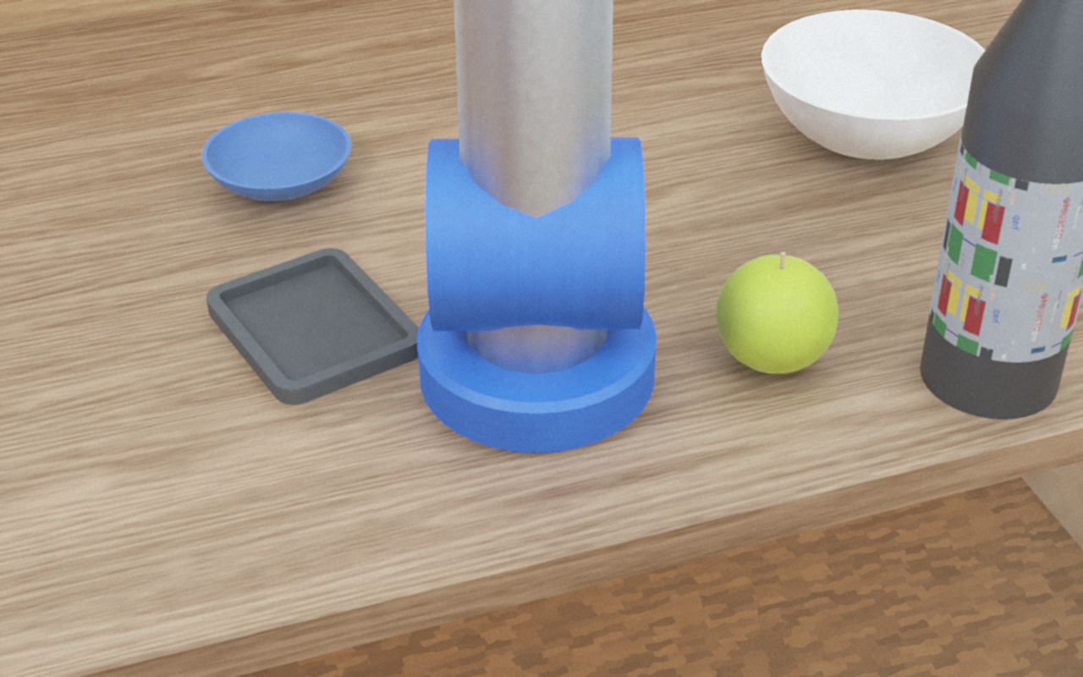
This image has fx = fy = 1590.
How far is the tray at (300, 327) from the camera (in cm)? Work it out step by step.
Physical span ≈ 9.4 cm
Opposite edges: (239, 352), (387, 294)
Span in pixels = √((387 − 239)² + (352 − 294)²) = 159 px
Distance from the camera = focal length × physical span ÷ span in pixels = 1590 × 9.4 ÷ 159 = 94.0 cm
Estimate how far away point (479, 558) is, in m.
0.780
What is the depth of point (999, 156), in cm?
77.2
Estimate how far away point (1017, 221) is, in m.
0.784
